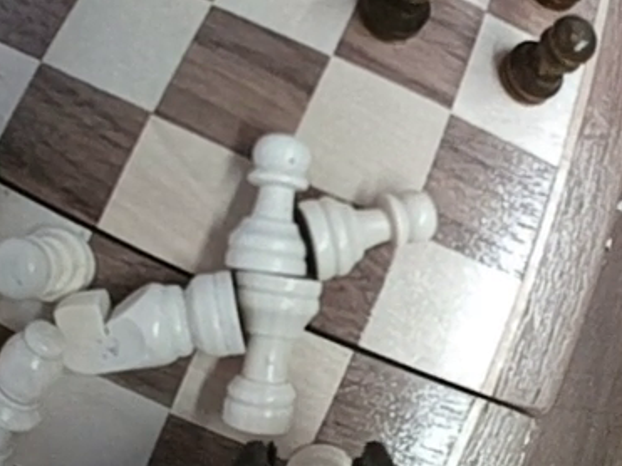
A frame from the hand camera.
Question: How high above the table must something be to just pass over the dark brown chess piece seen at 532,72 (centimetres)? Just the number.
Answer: 5.2

